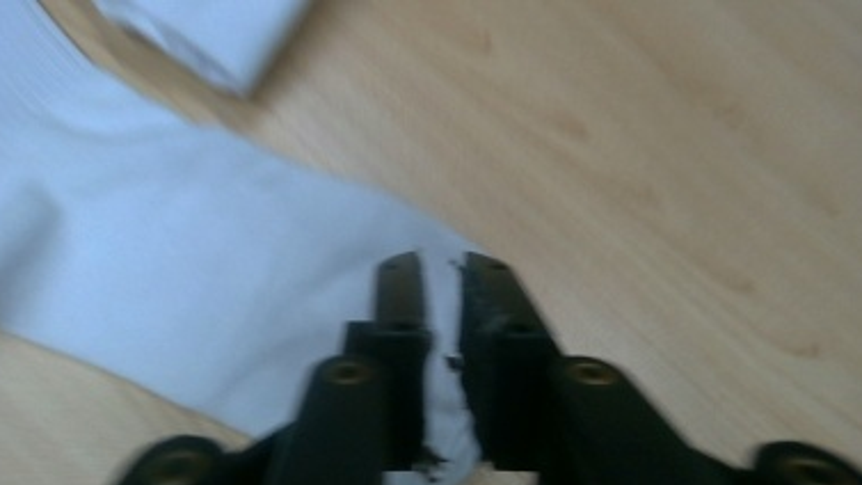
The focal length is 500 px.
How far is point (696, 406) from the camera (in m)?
0.170
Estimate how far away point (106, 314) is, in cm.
14.5
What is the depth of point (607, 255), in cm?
17.9
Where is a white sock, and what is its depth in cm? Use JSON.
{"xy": [117, 232], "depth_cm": 15.2}
